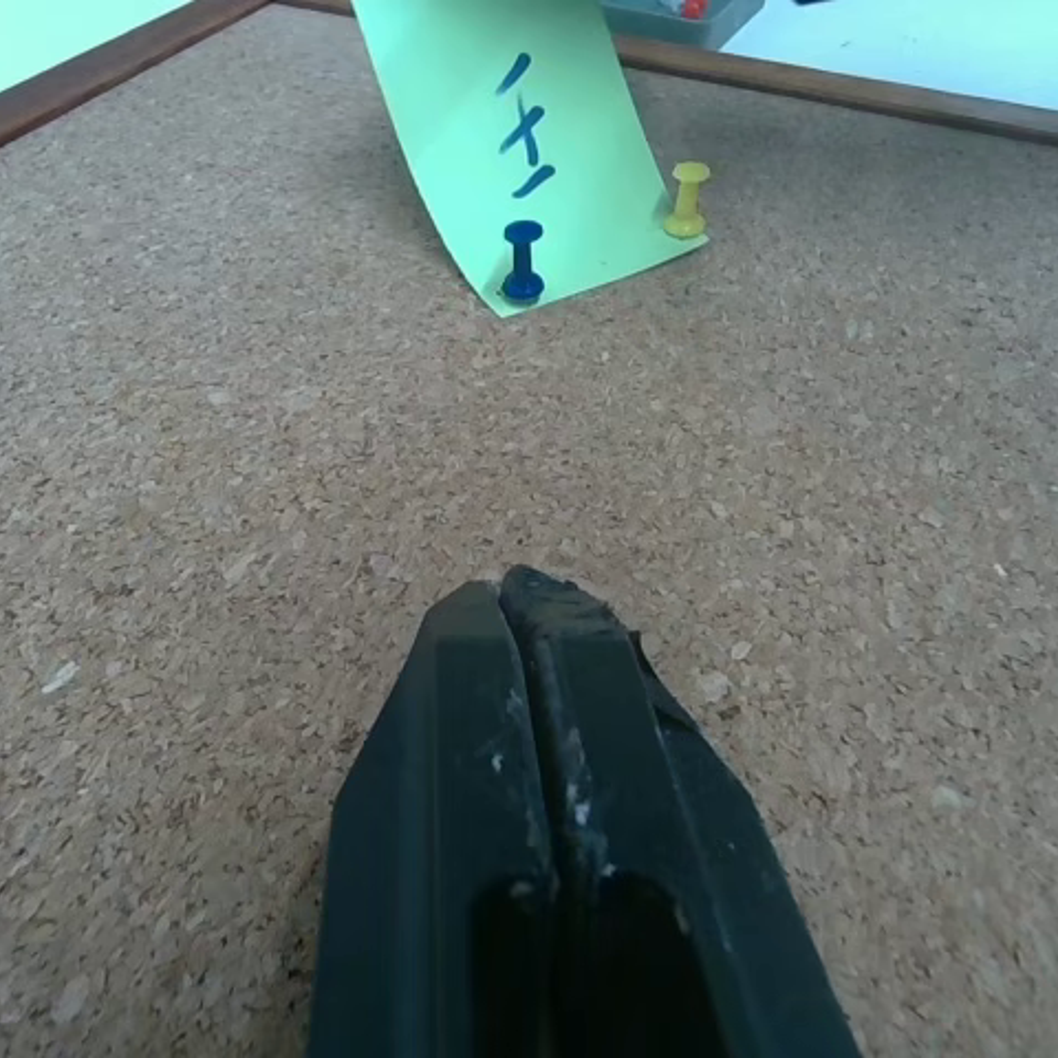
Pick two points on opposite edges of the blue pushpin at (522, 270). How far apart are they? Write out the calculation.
Real size ~ 1.4 cm
Edges: (522, 221), (522, 303)
Apparent size = 303 - 221 = 82 px
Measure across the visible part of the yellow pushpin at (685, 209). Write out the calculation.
Real size ~ 1.4 cm
Edges: (683, 239), (689, 162)
Apparent size = sqrt((689 - 683)**2 + (239 - 162)**2) = 77 px
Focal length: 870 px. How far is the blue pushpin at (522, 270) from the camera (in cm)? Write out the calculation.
Distance = focal length * real size / apparent size = 870 * 1.4 / 82 = 14.9 cm
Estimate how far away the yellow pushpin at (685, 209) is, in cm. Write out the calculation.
Distance = focal length * real size / apparent size = 870 * 1.4 / 77 = 15.8 cm
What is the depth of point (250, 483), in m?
0.124
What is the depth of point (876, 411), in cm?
13.9
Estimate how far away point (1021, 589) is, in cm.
11.4
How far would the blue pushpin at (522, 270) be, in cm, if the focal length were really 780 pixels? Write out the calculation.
Distance = focal length * real size / apparent size = 780 * 1.4 / 82 = 13.3 cm
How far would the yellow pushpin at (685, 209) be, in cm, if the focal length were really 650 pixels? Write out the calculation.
Distance = focal length * real size / apparent size = 650 * 1.4 / 77 = 11.8 cm
